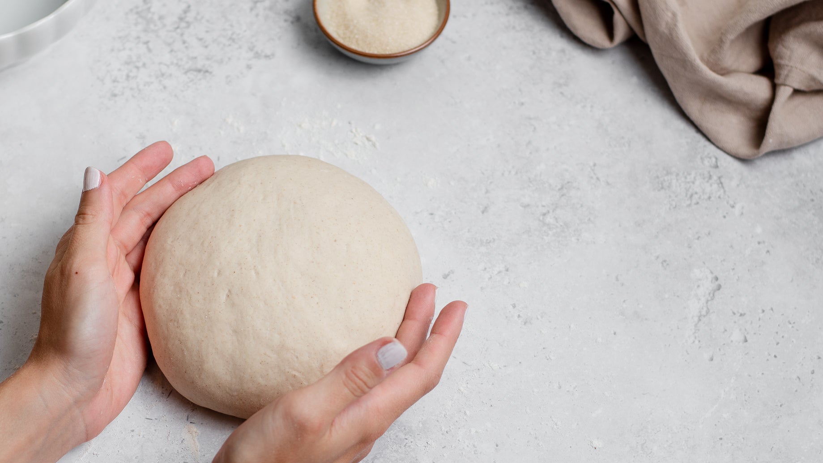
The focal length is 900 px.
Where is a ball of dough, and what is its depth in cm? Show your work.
Position in the image: (272, 279)
Opposite edges: (151, 348), (393, 209)
Apparent size = sqrt((393 - 151)^2 + (348 - 209)^2) = 279 px
Actual size: about 15.7 cm
Distance from the camera = focal length * actual size / apparent size = 900 * 15.7 / 279 = 50.6 cm
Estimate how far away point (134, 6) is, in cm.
68.0
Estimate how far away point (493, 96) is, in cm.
66.2
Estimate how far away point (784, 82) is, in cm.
62.5
